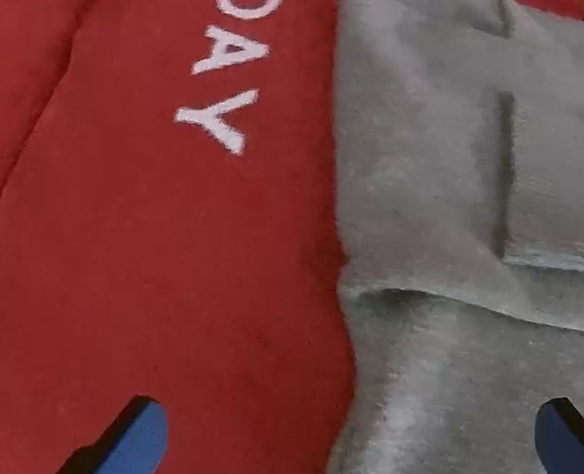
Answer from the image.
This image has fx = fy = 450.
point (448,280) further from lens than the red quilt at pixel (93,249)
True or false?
False.
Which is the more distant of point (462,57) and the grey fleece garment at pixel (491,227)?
Point (462,57).
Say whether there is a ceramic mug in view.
No, there is no ceramic mug in view.
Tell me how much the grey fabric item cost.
I can't tell the price of the grey fabric item from the photo.
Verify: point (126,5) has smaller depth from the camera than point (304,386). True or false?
False.
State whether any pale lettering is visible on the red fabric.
Yes, it is.
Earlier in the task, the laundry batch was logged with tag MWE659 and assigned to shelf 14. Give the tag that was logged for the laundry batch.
MWE659
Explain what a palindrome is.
A palindrome is a word or phrase that reads the same forwards and backwards.
